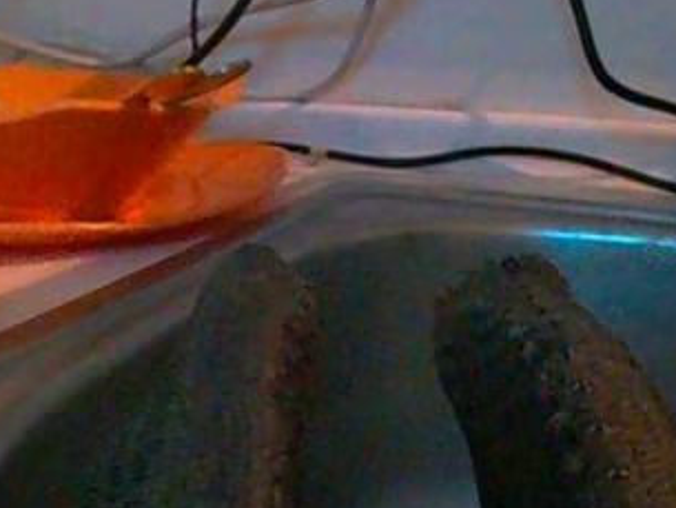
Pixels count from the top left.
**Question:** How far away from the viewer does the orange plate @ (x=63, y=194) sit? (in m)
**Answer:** Looks like 0.362 meters.

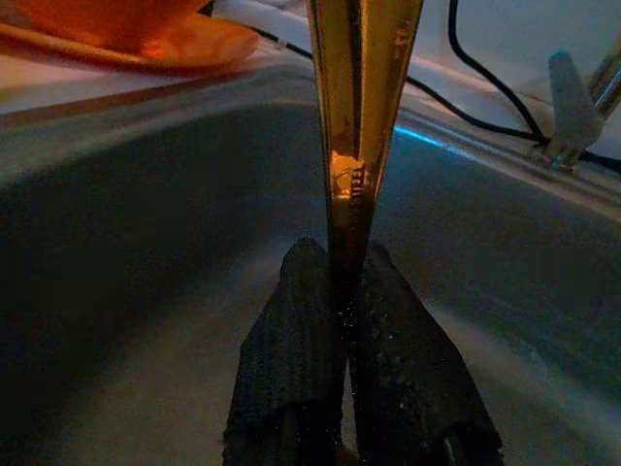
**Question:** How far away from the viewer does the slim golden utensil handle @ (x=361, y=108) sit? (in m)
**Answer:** Looks like 0.066 meters.

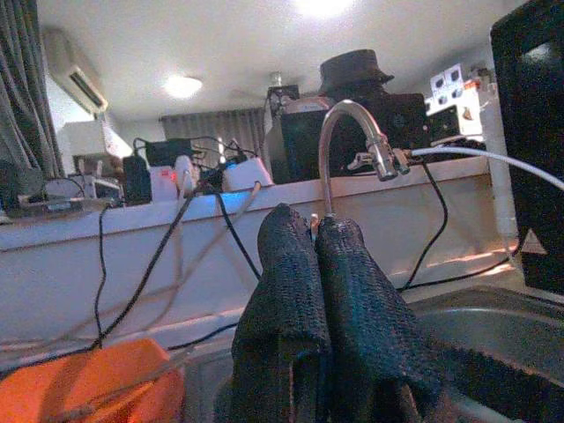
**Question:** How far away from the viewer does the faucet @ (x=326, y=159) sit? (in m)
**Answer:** Looks like 0.540 meters.

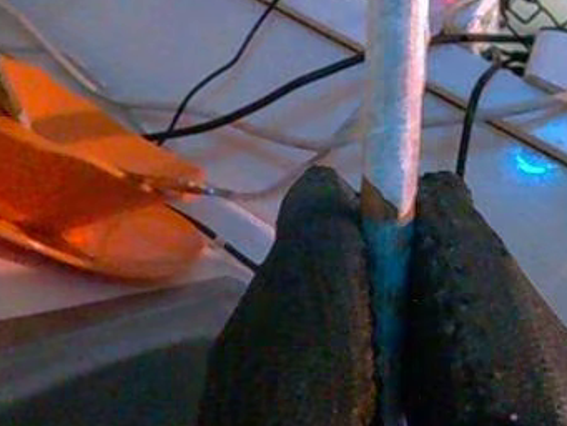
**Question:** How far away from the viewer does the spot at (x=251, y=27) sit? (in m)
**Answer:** Looks like 0.516 meters.

